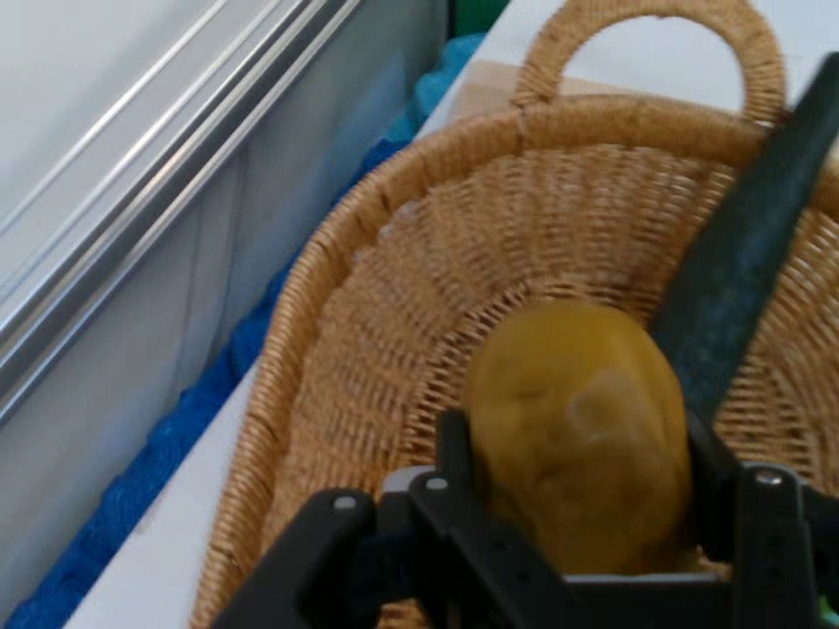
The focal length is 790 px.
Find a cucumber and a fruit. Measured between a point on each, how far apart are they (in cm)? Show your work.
Cucumber: pixel (746, 264), depth ≈ 29.1 cm
Fruit: pixel (580, 439), depth ≈ 14.8 cm
Difference in the image plane ≈ 9.8 cm
Depth difference = 29.1 − 14.8 = 14.3 cm
Straight-line distance = √(difference in the image plane² + depth difference²) = √(9.8² + 14.3²) = 17.3 cm
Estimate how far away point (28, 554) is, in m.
0.467
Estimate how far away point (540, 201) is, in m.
0.362
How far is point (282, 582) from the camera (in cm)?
10.9
